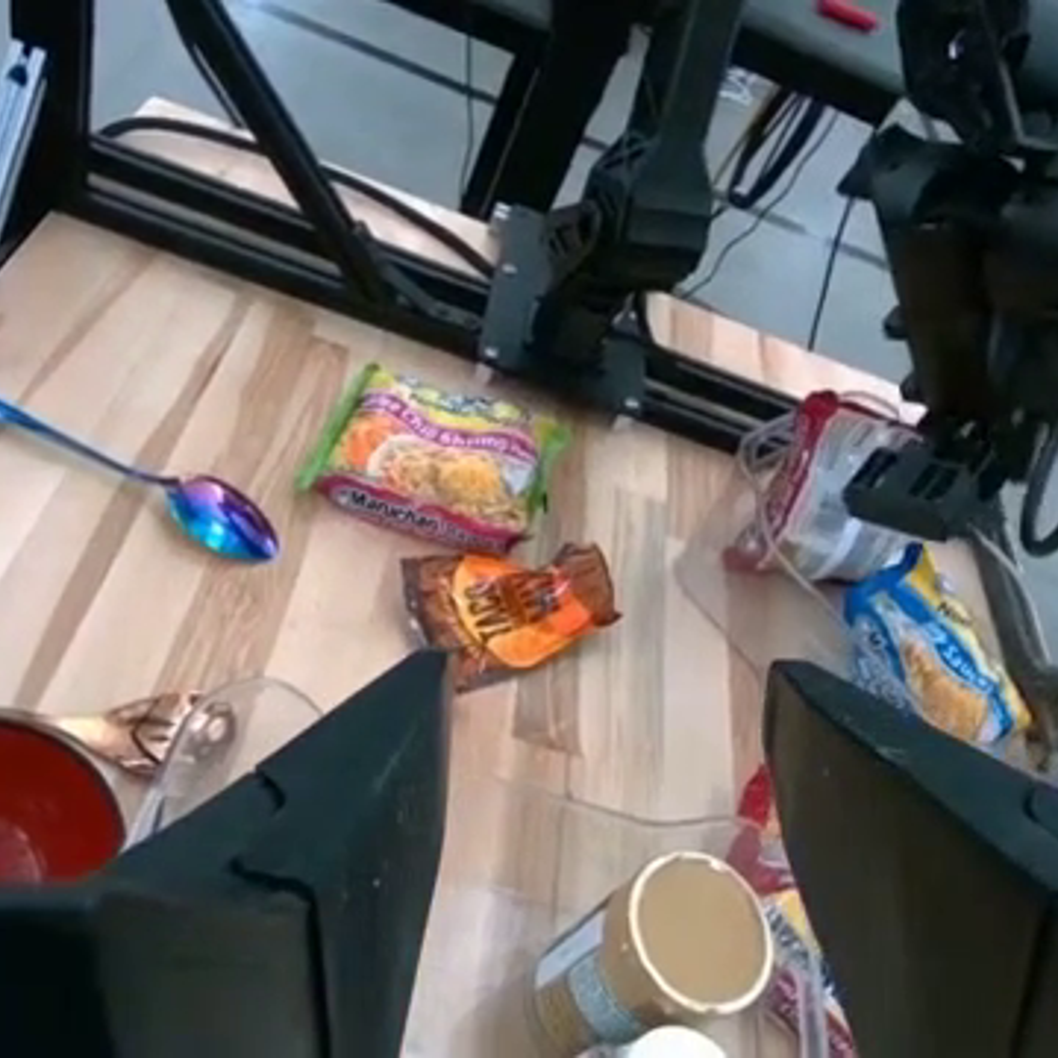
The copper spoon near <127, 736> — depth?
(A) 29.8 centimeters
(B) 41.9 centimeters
B
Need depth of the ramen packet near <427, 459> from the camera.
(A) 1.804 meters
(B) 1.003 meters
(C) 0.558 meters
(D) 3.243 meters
C
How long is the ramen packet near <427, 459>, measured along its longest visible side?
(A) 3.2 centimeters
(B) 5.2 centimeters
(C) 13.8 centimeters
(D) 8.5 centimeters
C
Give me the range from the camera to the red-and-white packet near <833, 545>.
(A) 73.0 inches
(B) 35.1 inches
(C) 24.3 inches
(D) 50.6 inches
C
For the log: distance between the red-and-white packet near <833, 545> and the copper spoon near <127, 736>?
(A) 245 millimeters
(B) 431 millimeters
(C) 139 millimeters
B
